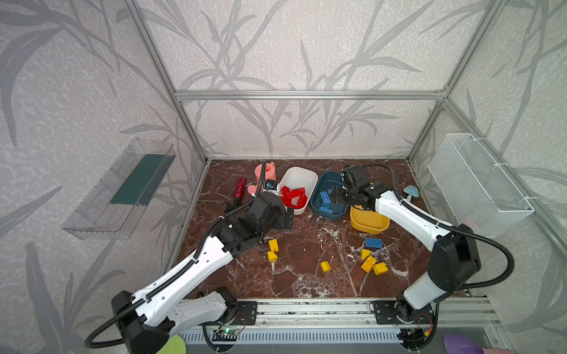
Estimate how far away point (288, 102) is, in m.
1.017
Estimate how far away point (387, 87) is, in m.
0.961
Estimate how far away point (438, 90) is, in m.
0.955
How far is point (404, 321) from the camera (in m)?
0.720
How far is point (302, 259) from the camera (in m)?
0.873
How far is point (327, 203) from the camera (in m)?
1.000
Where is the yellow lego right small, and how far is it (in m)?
(365, 253), 0.864 m
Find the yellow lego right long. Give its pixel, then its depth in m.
(370, 262), 0.855 m
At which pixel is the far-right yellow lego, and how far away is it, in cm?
(380, 268), 83.0 cm
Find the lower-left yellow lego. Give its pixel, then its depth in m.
(272, 257), 0.854 m
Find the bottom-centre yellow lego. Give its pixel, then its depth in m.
(326, 267), 0.828 m
